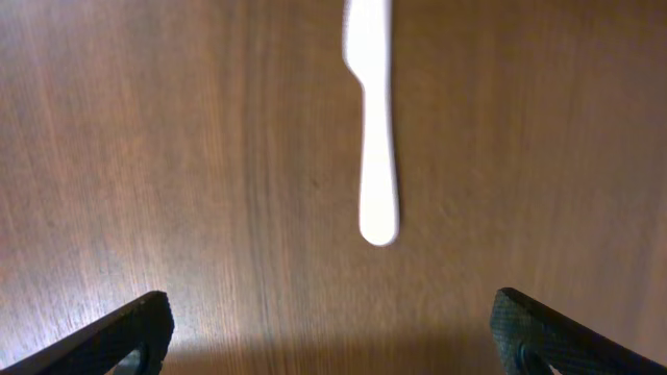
> how far in front of the tool tip is the white utensil at (377, 166), along the approach
[centimeters]
11.7 centimeters.
> Determine whether the white utensil at (377, 166) is positioned to the right of the gripper in the frame.
Yes.
